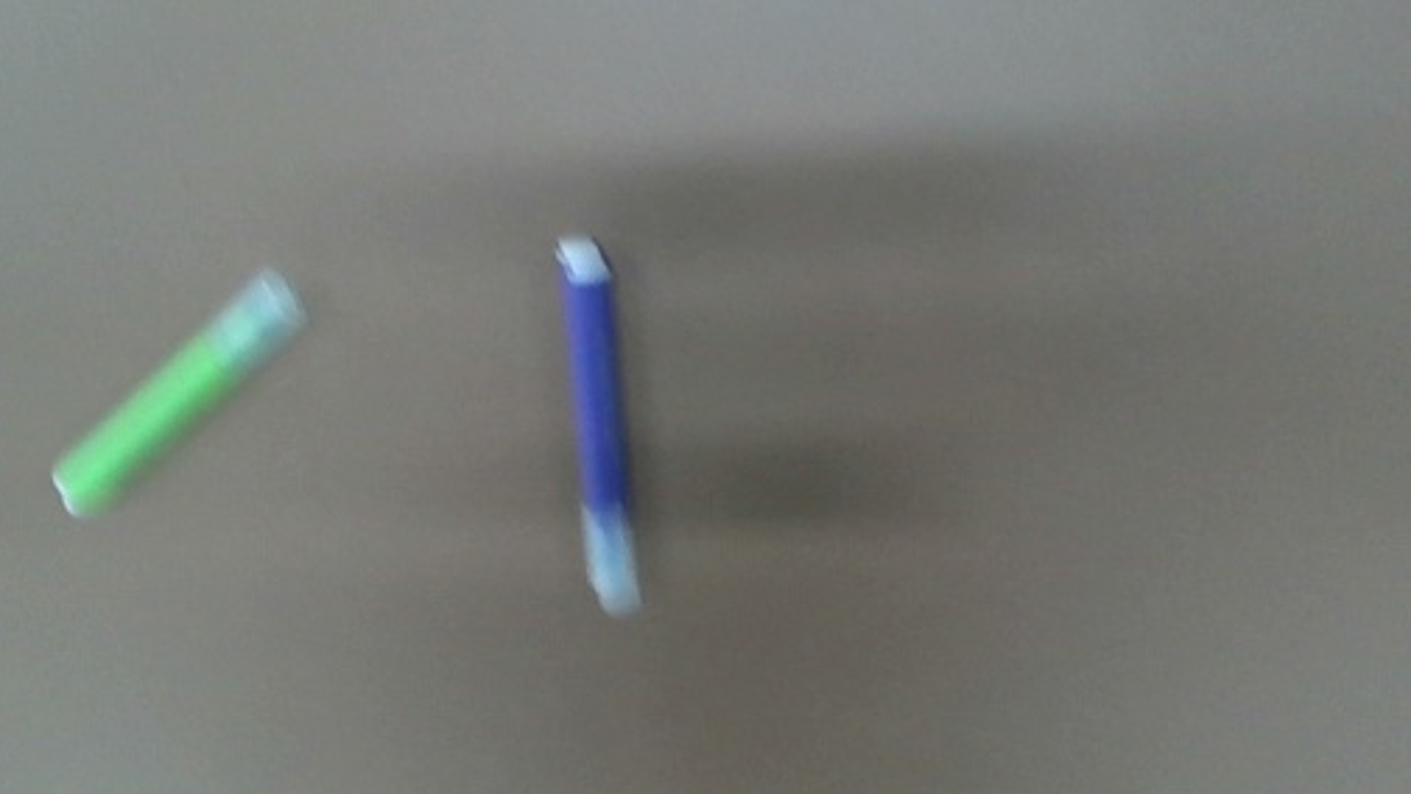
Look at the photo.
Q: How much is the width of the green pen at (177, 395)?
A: 1.0 in
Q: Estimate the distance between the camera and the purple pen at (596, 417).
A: 14.6 in
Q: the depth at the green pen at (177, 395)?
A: 15.6 in
